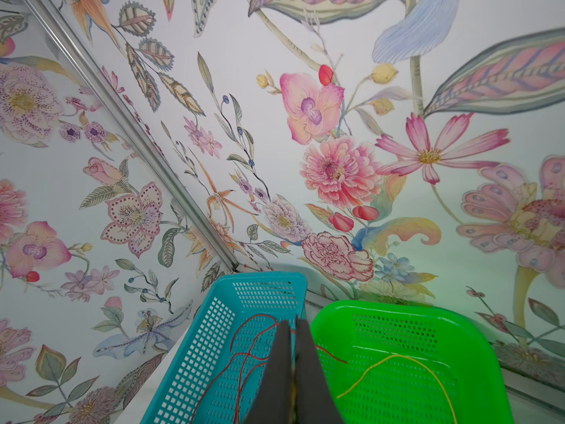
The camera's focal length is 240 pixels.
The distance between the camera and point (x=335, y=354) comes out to 0.440 m.
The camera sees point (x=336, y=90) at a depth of 0.244 m.
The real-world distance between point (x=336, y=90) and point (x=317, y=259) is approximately 0.330 m.
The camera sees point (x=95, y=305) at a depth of 0.584 m.
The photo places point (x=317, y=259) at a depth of 0.497 m.
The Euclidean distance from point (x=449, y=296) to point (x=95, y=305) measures 0.731 m.
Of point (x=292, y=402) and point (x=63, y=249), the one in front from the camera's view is point (x=292, y=402).
